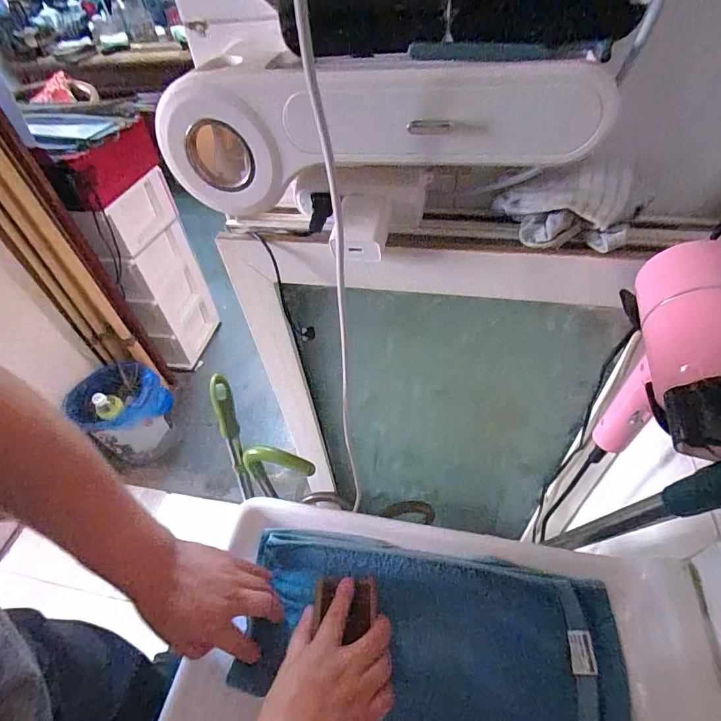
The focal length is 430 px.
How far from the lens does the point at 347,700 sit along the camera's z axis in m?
0.357

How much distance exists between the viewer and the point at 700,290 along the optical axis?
291 mm

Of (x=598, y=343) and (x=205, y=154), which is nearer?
(x=205, y=154)

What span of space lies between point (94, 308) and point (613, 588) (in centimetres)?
133.7

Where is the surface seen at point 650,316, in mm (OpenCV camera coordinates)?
(212, -32, 312)

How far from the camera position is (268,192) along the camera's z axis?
0.346 m

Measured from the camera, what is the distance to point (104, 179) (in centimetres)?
109.9

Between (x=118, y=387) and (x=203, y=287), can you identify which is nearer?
(x=118, y=387)

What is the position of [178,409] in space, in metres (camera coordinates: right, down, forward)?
(-0.583, 0.157, 1.364)

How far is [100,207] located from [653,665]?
54.73 inches

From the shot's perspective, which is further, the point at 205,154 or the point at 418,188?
the point at 418,188

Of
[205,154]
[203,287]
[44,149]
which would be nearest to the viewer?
[205,154]

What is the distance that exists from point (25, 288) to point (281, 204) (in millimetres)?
1088

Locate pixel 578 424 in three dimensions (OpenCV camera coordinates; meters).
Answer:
(0.281, 0.083, 0.548)

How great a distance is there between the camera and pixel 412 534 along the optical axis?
47.2 centimetres

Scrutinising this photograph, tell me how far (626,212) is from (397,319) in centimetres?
23.9

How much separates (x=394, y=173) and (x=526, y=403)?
0.341 meters

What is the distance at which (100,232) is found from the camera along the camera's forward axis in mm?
1171

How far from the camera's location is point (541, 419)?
0.563 m

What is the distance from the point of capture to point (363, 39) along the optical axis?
0.314m

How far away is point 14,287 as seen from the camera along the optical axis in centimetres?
116.3

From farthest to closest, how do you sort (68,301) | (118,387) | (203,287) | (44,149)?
1. (203,287)
2. (118,387)
3. (68,301)
4. (44,149)

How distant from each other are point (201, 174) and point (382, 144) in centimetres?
15.8
